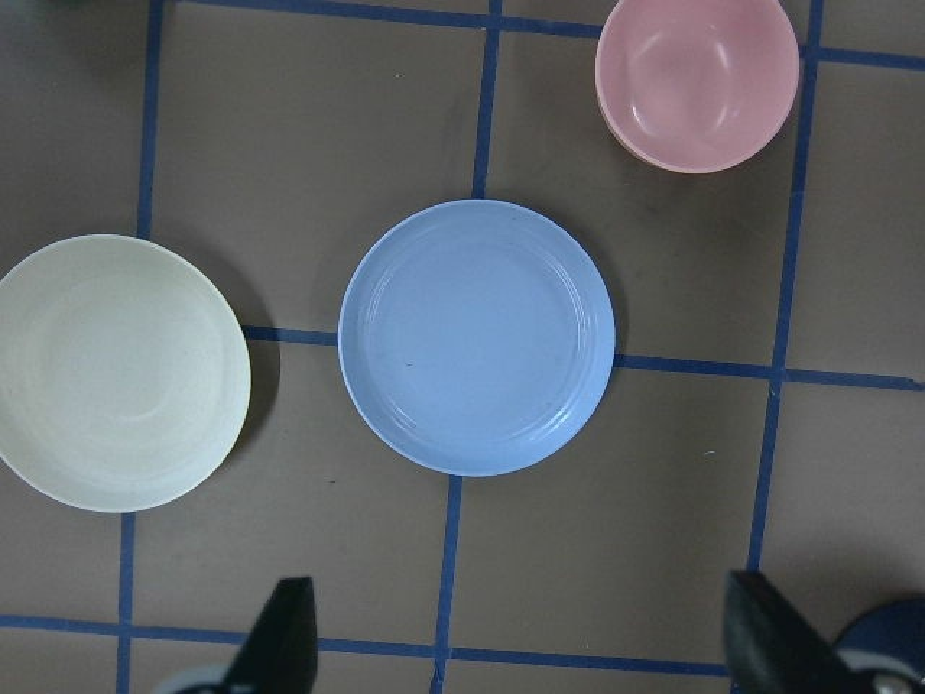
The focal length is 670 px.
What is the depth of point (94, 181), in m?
0.496
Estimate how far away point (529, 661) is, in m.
0.532
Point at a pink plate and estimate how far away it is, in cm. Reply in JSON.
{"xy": [698, 75], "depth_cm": 48.8}
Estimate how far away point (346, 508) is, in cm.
52.0
